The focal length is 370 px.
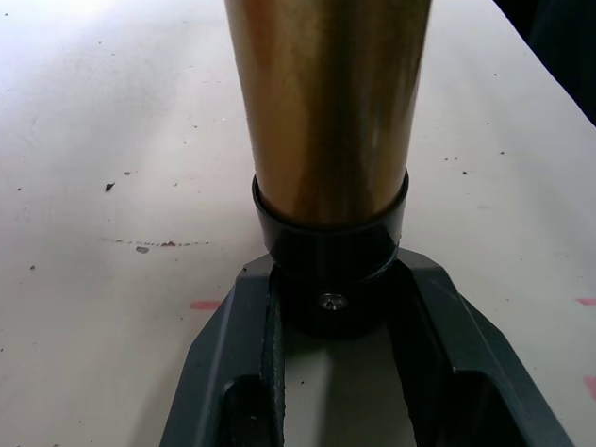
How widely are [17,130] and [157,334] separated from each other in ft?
0.422

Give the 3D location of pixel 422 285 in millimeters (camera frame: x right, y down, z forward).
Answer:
(24, 12, 70)

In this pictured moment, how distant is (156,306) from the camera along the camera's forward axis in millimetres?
99

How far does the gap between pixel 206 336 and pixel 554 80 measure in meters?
0.175

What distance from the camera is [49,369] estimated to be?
0.090 m

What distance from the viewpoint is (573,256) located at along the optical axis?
102 mm

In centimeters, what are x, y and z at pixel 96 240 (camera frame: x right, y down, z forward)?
(-6.4, 0.5, 11.6)

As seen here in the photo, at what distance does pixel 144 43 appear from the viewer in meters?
0.202

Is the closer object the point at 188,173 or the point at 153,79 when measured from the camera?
the point at 188,173

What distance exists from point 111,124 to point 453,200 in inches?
5.52

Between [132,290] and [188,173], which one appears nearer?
[132,290]

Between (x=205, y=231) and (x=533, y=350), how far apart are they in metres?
0.093

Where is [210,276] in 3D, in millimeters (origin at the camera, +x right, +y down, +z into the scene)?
(-25, 15, 104)

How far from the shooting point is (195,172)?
134 millimetres

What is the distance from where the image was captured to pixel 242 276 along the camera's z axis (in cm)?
7.7

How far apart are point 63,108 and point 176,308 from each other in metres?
0.129

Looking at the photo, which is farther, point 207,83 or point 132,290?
point 207,83

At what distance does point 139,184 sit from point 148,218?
19 mm

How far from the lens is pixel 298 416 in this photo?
79 millimetres

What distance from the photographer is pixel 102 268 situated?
10.8cm

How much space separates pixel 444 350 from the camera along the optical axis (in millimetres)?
60

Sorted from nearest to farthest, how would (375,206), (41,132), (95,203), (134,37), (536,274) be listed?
(375,206), (536,274), (95,203), (41,132), (134,37)

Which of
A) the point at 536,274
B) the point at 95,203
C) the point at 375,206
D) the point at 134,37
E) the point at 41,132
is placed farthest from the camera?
the point at 134,37
